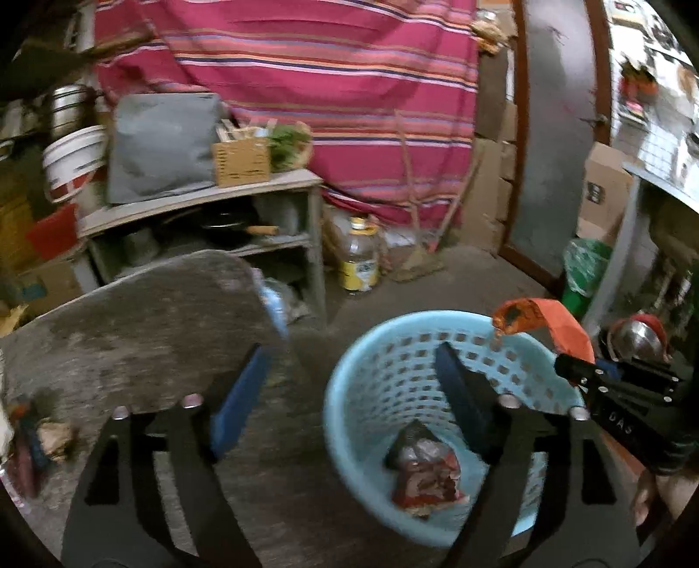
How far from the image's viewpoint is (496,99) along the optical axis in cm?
112.3

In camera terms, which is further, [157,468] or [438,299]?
[438,299]

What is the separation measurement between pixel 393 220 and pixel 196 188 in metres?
0.958

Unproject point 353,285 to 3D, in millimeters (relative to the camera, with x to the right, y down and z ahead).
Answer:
(18, 31, 1130)

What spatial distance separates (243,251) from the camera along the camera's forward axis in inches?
30.99

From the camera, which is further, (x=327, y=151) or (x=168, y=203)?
(x=327, y=151)

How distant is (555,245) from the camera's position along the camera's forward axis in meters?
1.126

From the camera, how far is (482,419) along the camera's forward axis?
0.063 m

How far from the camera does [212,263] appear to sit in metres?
0.396

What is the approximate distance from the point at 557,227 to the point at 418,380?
131.7 centimetres

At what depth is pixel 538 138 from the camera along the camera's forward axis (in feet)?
3.363

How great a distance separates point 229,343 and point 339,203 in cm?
104.6

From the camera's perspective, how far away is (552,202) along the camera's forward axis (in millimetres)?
1079

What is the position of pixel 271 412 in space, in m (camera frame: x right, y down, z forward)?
(-0.063, 0.109, 0.193)

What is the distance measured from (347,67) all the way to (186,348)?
1.172m

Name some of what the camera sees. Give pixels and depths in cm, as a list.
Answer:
- dark red snack wrapper (425,473): 28.7 cm
- grey mat (145,323): 27.7 cm
- light blue perforated basket (394,362): 30.1 cm

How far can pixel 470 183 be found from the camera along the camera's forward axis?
4.699ft

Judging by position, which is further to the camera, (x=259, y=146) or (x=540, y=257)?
(x=540, y=257)
